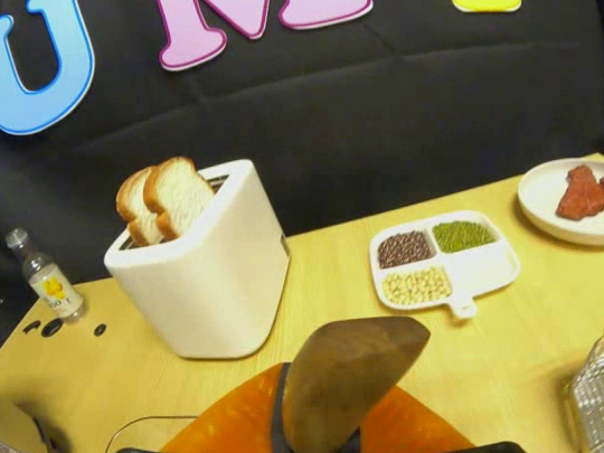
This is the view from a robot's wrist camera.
From the lens, the wooden spoon seen at <346, 380> is about 77 millimetres away.
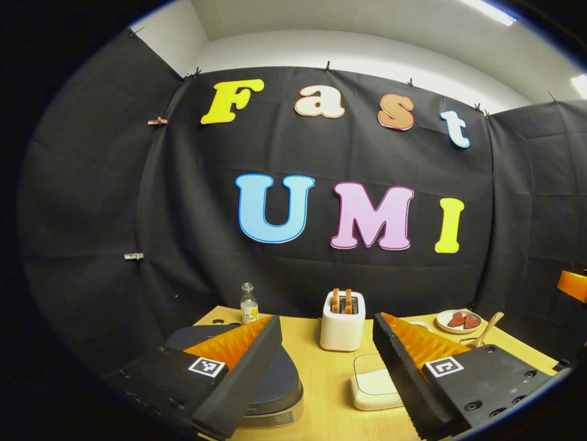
From the lens, the point at <357, 166> is about 837 millimetres away.
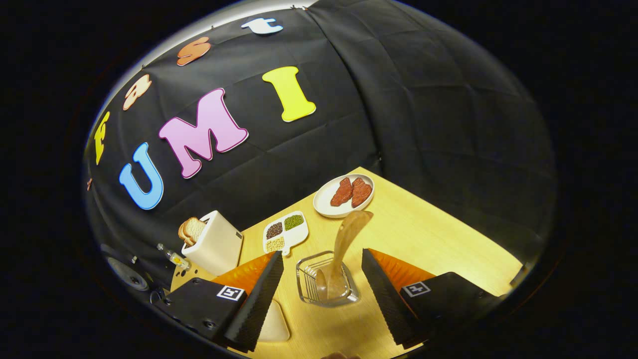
From the lens, the white toaster seen at <214, 242> is about 370 millimetres away.
